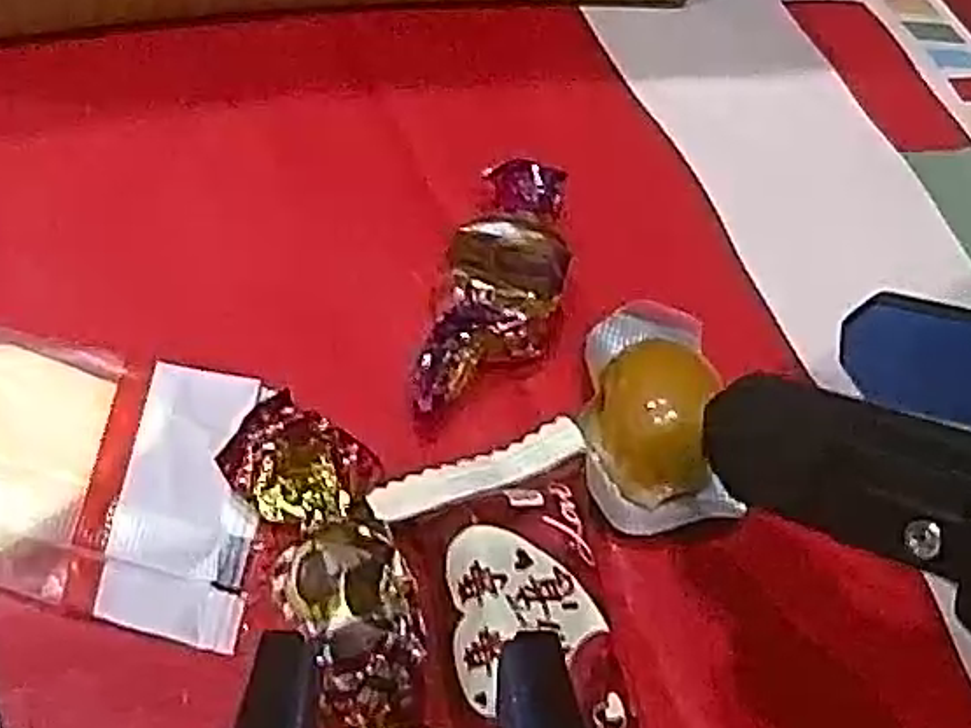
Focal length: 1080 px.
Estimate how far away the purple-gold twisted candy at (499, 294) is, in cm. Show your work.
True size ≈ 2.0 cm
Endpoints: (446, 278), (558, 312)
Apparent size = √((558 − 446)² + (312 − 278)²) = 117 px
Depth = focal length × true size / apparent size = 1080 × 2.0 / 117 = 18.5 cm
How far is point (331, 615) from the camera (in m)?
0.141
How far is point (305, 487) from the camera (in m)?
0.155
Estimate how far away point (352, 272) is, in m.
0.193
